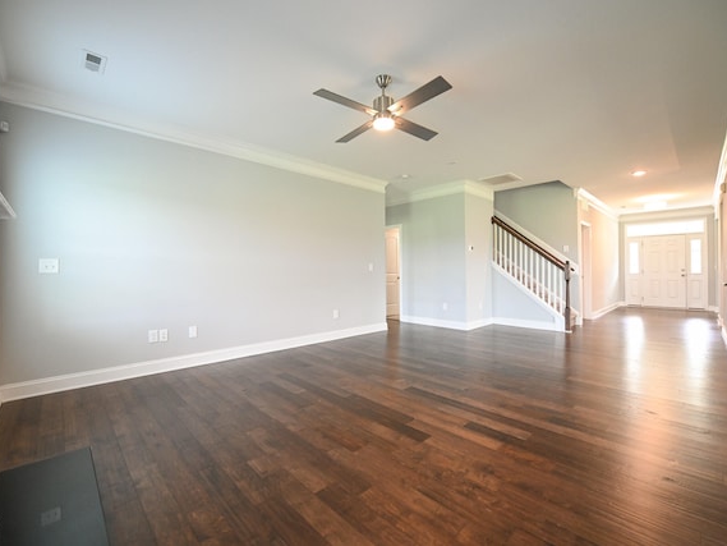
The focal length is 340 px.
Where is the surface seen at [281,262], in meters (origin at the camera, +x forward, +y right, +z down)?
(4.74, -1.13, -0.14)

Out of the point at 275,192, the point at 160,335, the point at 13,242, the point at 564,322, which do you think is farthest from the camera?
the point at 564,322

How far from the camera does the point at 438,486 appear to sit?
175cm

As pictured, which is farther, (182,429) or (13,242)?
(13,242)

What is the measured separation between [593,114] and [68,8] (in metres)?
4.29

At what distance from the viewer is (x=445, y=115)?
3.44m

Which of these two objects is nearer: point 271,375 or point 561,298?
point 271,375

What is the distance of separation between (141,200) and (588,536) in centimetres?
433

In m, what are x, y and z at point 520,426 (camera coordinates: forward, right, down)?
(2.40, 1.10, 1.07)

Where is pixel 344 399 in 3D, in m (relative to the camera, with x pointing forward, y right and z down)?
(2.93, -0.16, 1.08)

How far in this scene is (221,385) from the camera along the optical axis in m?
3.29

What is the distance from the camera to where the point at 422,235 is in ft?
22.5

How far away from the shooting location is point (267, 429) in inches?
95.0

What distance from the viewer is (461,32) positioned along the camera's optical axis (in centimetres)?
228

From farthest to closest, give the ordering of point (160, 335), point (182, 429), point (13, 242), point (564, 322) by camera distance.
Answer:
point (564, 322) > point (160, 335) > point (13, 242) > point (182, 429)

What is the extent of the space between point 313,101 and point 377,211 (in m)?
3.07

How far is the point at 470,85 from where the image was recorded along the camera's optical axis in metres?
2.89

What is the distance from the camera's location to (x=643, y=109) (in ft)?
10.8

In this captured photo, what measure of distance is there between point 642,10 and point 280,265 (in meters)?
4.15

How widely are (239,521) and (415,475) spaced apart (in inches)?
35.4

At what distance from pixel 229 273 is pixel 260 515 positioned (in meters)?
3.12

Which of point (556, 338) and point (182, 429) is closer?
point (182, 429)

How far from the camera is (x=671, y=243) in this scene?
346 inches
